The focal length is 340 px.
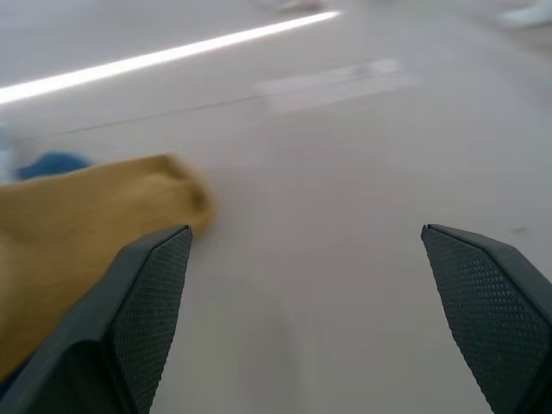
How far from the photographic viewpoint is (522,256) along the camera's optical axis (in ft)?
0.235

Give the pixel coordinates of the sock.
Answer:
(87,216)

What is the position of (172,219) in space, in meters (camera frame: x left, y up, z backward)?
(0.060, -0.006, -0.199)

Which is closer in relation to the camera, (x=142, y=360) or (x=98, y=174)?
(x=142, y=360)

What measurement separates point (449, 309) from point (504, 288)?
24mm

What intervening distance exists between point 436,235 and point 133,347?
8.2 centimetres

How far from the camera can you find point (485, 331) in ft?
0.238

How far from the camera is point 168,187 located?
0.211 meters

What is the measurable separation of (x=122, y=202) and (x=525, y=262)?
19.2cm

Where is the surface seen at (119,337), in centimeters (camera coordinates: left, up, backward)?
(2.7, -2.2, -5.8)

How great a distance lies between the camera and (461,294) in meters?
0.082

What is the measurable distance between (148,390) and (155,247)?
29 millimetres

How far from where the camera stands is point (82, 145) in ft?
0.854

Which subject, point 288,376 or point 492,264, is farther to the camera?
point 288,376

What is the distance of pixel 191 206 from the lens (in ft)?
0.690

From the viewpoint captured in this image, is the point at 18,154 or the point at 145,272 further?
the point at 18,154

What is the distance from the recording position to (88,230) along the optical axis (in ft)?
0.591

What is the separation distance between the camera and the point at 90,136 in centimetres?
26.9
